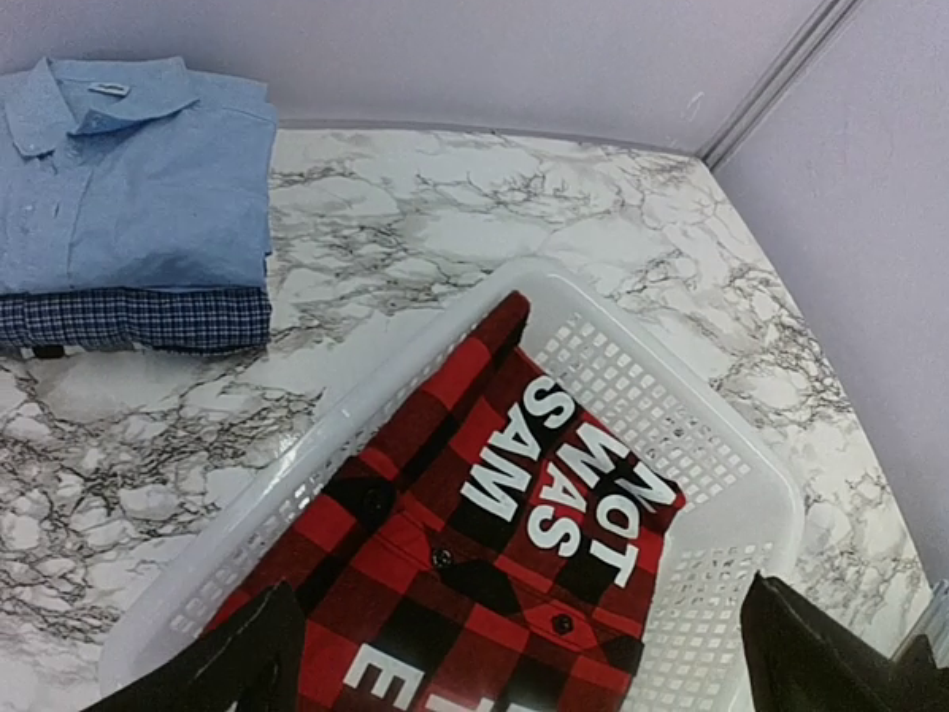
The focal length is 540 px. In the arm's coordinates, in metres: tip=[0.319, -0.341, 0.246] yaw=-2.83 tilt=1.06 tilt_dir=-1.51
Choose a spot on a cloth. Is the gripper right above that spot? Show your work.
Cloth: at (135, 160)
Spot straight below the gripper: (374, 636)
Gap right in the image ≈ -0.205 m
Gap up in the image ≈ 0.242 m
Image right, in the arm's axes = (cos(yaw), sin(yaw)) = (cos(-2.83), sin(-2.83)) = (-0.952, -0.307)
Image up, in the arm's axes = (-sin(yaw), cos(yaw)) = (0.307, -0.952)
Move = gap right * image right + gap up * image up = -0.205 * (-0.952, -0.307) + 0.242 * (0.307, -0.952) = (0.269, -0.167) m
Goal = tip + move = (0.319, -0.341) + (0.269, -0.167) = (0.588, -0.508) m
Distance to move = sqrt(0.269^2 + (-0.167)^2) = 0.317 m
Lined up (within 0.02 m)? 0.317 >= 0.02, so no
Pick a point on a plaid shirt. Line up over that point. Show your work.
Plaid shirt: at (213, 322)
Spot straight below the gripper: (374, 636)
Gap right in the image ≈ -0.122 m
Gap up in the image ≈ 0.167 m
Image right, in the arm's axes = (cos(yaw), sin(yaw)) = (cos(-2.83), sin(-2.83)) = (-0.952, -0.307)
Image up, in the arm's axes = (-sin(yaw), cos(yaw)) = (0.307, -0.952)
Move = gap right * image right + gap up * image up = -0.122 * (-0.952, -0.307) + 0.167 * (0.307, -0.952) = (0.167, -0.122) m
Goal = tip + move = (0.319, -0.341) + (0.167, -0.122) = (0.486, -0.463) m
Distance to move = sqrt(0.167^2 + (-0.122)^2) = 0.207 m
Already lined up (within 0.02 m)? 0.207 >= 0.02, so no
